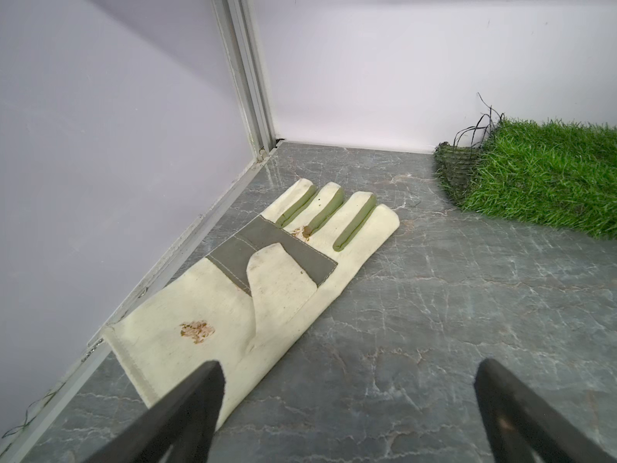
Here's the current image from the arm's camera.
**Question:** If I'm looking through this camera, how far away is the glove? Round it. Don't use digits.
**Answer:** twenty-two centimetres

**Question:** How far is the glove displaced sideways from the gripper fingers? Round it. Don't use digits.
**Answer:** left eight centimetres

